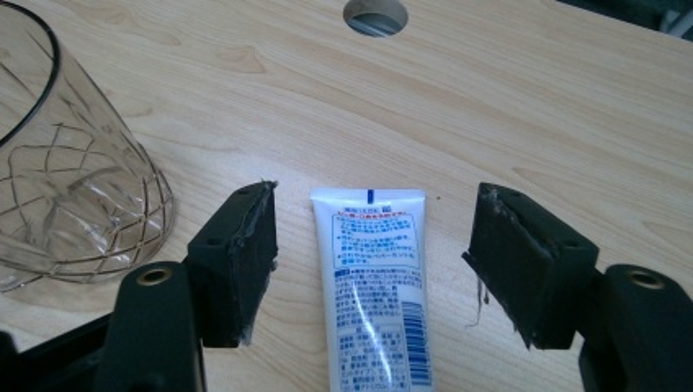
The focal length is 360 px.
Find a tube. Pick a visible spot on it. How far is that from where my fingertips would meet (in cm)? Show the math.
Where the fingertips would meet: at (374, 216), depth ≈ 11.2 cm
Tube: at (376, 276), depth ≈ 15.4 cm
Forward = object depth - fingertip depth = 15.4 - 11.2 = 4.2 cm
Right of the fingertips ≈ 0.5 cm
Down from the fingertips ≈ 2.9 cm
Straight-line distance = sqrt(forward^2 + right^2 + down^2) = sqrt(4.2^2 + 0.5^2 + 2.9^2) = 5.1 cm
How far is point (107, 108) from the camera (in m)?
0.134
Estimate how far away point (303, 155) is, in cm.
21.2
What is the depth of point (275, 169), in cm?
20.8
